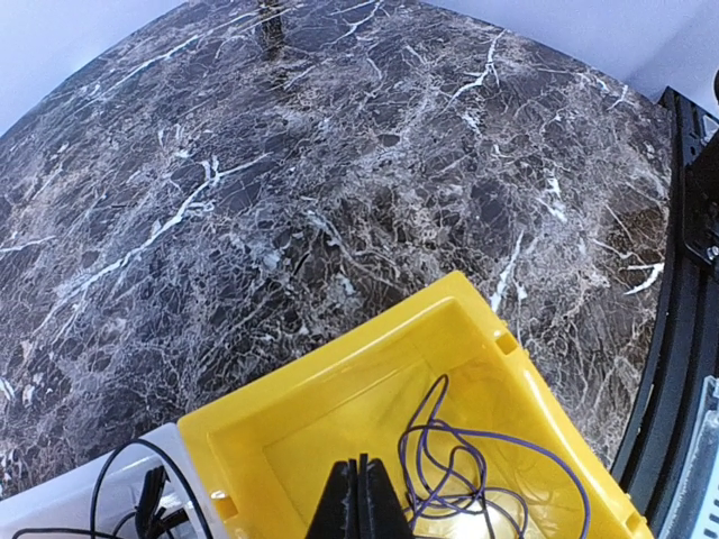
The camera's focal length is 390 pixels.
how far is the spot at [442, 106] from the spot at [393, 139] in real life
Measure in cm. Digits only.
6.6
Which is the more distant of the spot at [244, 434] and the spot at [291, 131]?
spot at [291, 131]
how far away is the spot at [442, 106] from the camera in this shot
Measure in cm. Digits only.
31.1
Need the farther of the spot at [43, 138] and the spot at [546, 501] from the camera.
spot at [43, 138]
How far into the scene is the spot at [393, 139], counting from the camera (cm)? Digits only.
28.9
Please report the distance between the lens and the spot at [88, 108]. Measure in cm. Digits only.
34.3
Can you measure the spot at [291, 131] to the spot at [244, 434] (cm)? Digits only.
24.2
